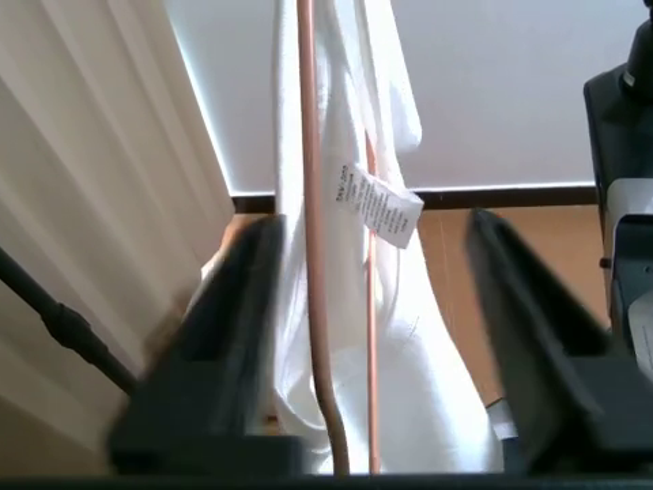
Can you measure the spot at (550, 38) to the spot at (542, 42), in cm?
2.1 cm
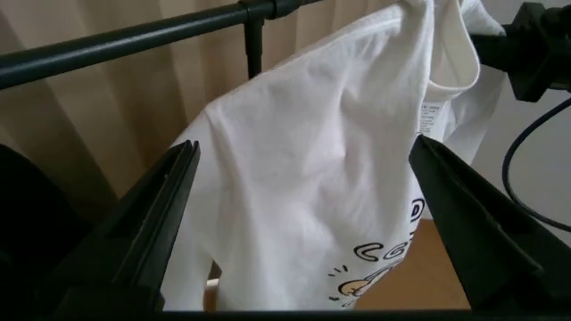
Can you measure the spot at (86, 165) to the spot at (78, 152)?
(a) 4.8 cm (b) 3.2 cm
(b) 3.2 cm
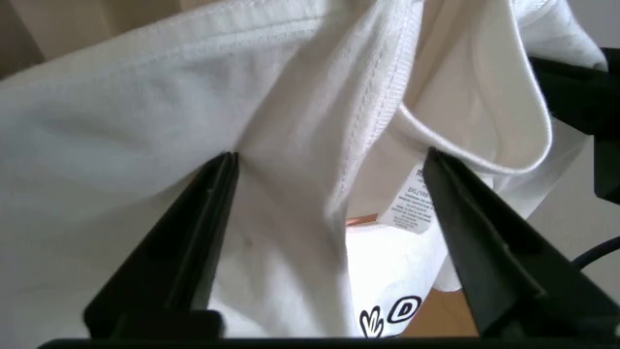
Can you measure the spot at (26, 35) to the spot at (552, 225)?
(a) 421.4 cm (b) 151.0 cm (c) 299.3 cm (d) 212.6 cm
(b) 151.0 cm
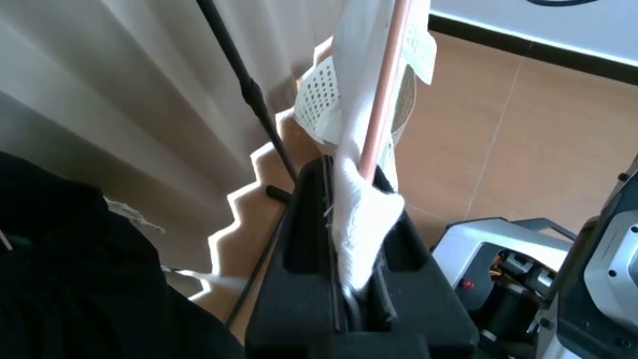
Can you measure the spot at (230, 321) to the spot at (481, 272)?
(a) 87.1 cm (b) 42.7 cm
(a) 87.1 cm
